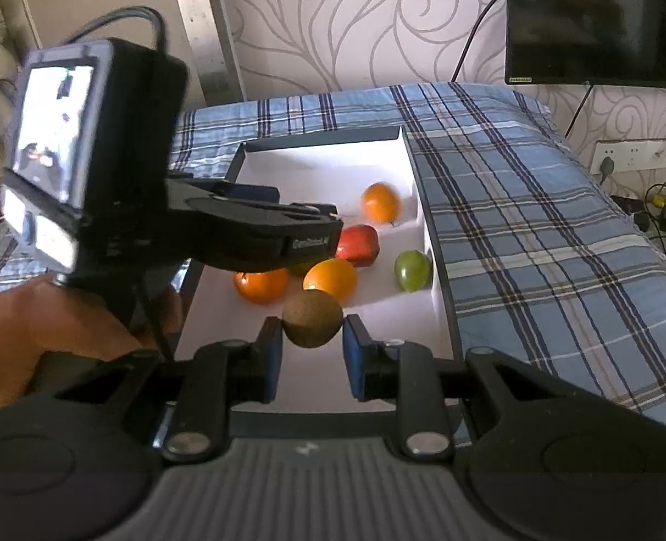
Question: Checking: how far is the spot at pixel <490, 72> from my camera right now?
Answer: The spot at pixel <490, 72> sits 25.1 in from the camera.

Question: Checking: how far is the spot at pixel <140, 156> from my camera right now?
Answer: The spot at pixel <140, 156> sits 4.6 in from the camera.

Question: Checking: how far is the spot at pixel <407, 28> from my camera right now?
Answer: The spot at pixel <407, 28> sits 23.0 in from the camera.

